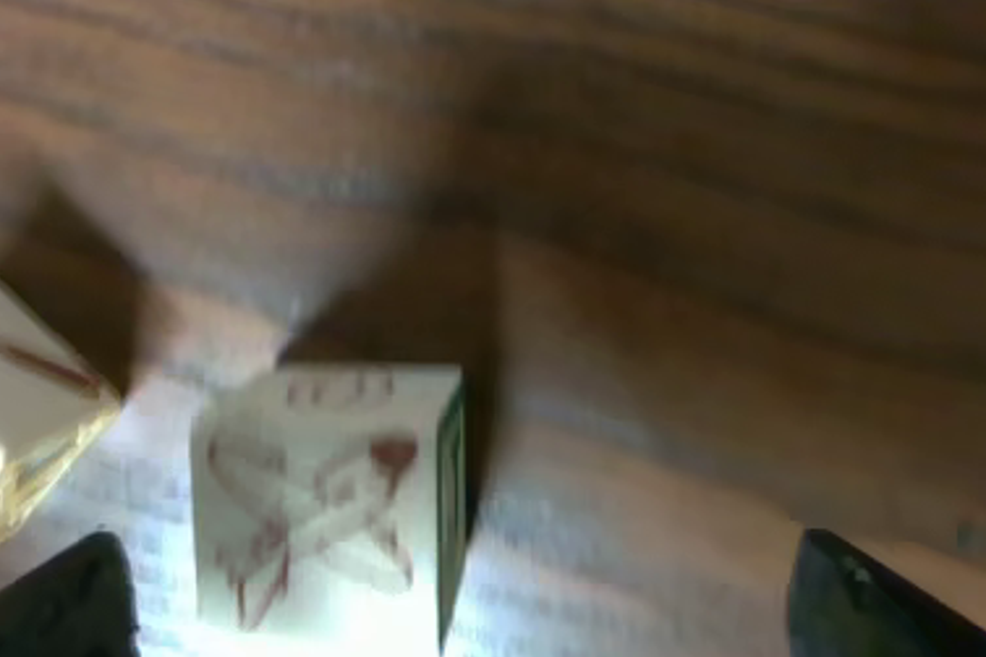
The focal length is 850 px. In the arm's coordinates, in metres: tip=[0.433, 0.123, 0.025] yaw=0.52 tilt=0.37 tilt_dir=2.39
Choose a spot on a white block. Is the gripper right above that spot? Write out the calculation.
White block: pixel (330, 446)
Going straight down, the gripper lands at: (451, 589)
Gap right in the picture ≈ -0.014 m
Gap up in the picture ≈ 0.017 m
Picture right, in the arm's axes = (cos(yaw), sin(yaw)) = (cos(0.52), sin(0.52)) = (0.868, 0.497)
Picture up, in the arm's axes = (-sin(yaw), cos(yaw)) = (-0.497, 0.868)
Move = gap right * picture right + gap up * picture up = -0.014 * (0.868, 0.497) + 0.017 * (-0.497, 0.868) = (-0.021, 0.008) m
New position = tip + move = (0.433, 0.123) + (-0.021, 0.008) = (0.412, 0.131) m
Length of the move = sqrt((-0.021)^2 + 0.008^2) = 0.022 m
Lined up (within 0.02 m)? 0.022 >= 0.02, so no
